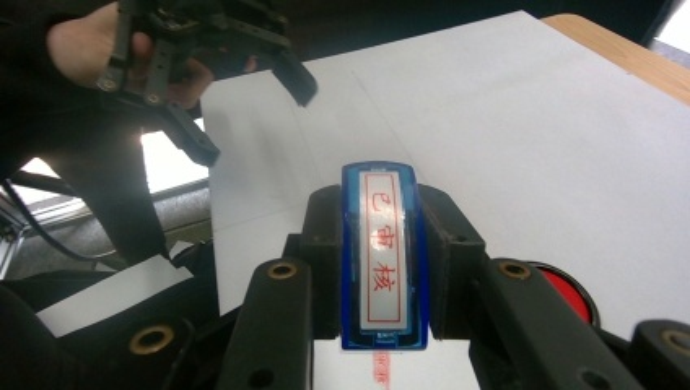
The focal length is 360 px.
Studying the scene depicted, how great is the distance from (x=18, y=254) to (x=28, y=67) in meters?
1.42

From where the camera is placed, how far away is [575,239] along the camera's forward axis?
0.919ft

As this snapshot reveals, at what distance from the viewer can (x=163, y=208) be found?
1267mm

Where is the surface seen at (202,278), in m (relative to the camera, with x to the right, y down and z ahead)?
(-0.131, 0.078, 0.325)

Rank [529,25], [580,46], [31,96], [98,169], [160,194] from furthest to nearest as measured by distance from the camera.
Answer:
1. [160,194]
2. [529,25]
3. [580,46]
4. [98,169]
5. [31,96]

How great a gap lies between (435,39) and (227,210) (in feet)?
1.24

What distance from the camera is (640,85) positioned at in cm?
39.8

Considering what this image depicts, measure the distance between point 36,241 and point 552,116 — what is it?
5.434 feet

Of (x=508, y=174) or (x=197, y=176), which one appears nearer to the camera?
(x=508, y=174)

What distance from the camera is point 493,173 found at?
1.093 feet

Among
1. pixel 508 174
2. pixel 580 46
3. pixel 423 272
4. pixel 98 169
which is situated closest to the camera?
pixel 423 272

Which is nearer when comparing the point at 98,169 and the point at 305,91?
the point at 305,91

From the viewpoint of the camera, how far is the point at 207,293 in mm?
305

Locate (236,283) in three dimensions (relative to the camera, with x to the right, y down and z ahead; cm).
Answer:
(-8.6, 7.1, 28.1)

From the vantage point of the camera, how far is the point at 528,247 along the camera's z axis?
0.915 feet

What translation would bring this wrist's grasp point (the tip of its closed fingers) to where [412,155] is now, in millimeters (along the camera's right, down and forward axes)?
(60, -46, 245)

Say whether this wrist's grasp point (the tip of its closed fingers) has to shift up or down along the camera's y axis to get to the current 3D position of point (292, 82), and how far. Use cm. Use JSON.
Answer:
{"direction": "up", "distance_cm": 9.2}

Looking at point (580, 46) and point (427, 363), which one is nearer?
point (427, 363)

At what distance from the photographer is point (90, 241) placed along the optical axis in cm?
125.9

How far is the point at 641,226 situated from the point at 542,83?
0.21m

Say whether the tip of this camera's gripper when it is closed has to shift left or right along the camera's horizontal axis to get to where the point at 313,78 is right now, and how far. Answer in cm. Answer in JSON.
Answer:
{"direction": "left", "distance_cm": 3.3}

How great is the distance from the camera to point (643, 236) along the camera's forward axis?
10.88 inches

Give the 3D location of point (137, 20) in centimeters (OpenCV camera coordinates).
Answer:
(-12.6, -10.7, 21.4)

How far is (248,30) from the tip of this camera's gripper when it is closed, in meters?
0.20

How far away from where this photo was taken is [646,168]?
321 mm

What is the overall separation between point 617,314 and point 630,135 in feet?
0.67

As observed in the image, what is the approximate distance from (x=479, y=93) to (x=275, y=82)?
0.26 m
